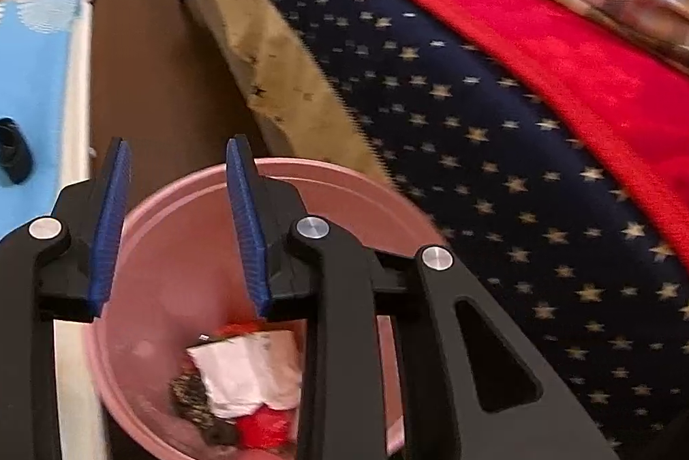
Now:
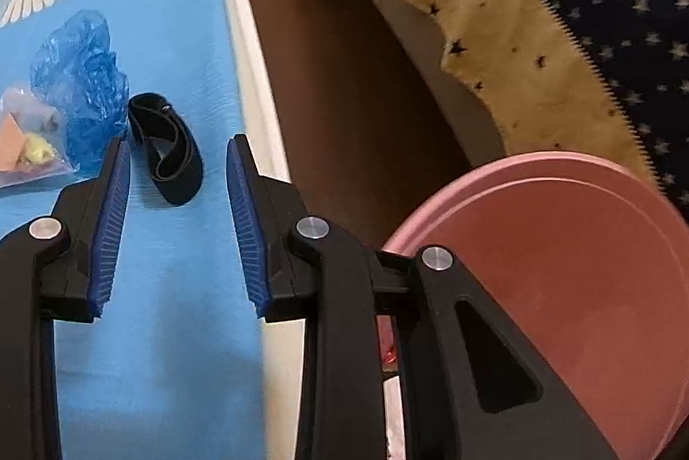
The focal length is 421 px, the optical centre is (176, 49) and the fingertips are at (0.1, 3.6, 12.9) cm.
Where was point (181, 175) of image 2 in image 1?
[15, 165]
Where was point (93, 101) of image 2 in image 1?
out of view
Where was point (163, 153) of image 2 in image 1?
[7, 154]
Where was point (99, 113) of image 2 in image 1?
out of view
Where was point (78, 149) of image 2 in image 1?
out of view
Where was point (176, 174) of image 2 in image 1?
[11, 164]
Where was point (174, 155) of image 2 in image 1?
[12, 154]
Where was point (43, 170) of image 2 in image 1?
out of view
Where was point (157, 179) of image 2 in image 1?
[2, 166]
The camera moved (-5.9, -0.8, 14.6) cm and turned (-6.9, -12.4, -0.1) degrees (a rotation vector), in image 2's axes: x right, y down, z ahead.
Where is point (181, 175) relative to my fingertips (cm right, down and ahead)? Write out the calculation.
Same point in image 1: (15, 165)
Lens distortion: too large to triangulate
Depth ≈ 19.4 cm
Right of the camera ≈ 0.3 cm
Down from the camera ≈ 6.0 cm
Offset = (right, down, depth) - fingertips = (0.3, 6.0, 19.4) - (0.1, 3.6, 12.9) = (0.2, 2.4, 6.5) cm
Is that point where the fingertips would close? no
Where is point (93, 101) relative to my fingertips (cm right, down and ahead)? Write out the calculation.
Same point in image 1: out of view, so can't triangulate
Depth ≈ 21.7 cm
Right of the camera = (x - centre x) * depth / focal length = (93 - 176) * 21.7 / 421 = -4.3 cm
Down from the camera = (y - centre y) * depth / focal length = (101 - 49) * 21.7 / 421 = 2.7 cm
Offset = (right, down, depth) - fingertips = (-4.3, 2.7, 21.7) - (0.1, 3.6, 12.9) = (-4.4, -0.9, 8.8) cm
Is that point where the fingertips would close? no
